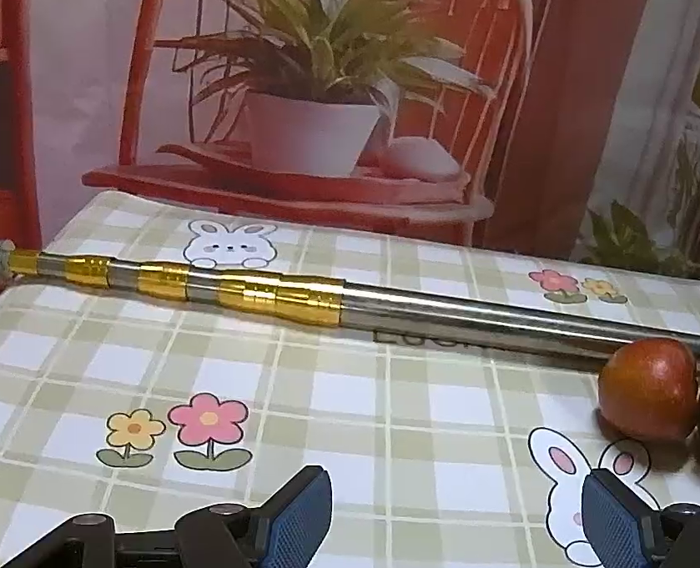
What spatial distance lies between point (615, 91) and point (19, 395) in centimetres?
62.7

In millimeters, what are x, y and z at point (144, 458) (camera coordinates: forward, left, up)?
(276, 100, -80)

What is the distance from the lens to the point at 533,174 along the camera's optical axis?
0.671 m

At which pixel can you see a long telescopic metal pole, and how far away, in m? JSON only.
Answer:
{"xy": [331, 299], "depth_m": 0.374}

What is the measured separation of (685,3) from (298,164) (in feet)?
1.516

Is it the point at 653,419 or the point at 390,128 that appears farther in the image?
the point at 390,128

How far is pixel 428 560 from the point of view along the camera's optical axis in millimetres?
243

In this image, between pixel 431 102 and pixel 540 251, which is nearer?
pixel 431 102

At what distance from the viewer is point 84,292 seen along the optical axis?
386mm

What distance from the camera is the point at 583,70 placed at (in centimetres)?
60.2

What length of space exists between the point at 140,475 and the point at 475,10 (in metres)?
0.523

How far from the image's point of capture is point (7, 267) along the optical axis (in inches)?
15.50

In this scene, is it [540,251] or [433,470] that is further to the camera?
[540,251]

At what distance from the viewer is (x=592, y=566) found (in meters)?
0.241

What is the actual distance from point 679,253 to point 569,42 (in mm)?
319

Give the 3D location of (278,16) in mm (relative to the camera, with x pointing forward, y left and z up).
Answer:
(578, 79, 268)

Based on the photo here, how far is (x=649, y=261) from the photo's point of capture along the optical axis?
2.365 feet

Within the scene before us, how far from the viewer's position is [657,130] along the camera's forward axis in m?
0.633
